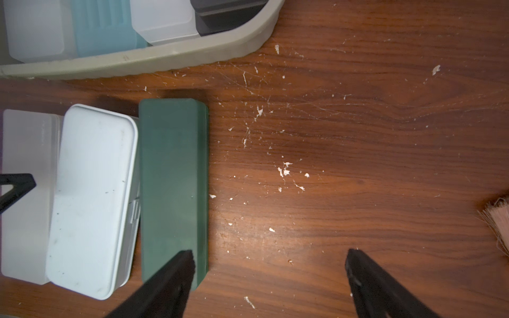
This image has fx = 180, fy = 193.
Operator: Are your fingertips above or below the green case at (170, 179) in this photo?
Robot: The fingertips appear below the green case at (170, 179) in the photo.
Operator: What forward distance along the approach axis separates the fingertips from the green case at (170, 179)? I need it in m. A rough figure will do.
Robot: 0.10 meters more.
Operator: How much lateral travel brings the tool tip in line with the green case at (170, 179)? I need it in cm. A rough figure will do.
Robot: Roughly 10 centimeters left.
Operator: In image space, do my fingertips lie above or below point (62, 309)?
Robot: The fingertips appear above point (62, 309) in the picture.
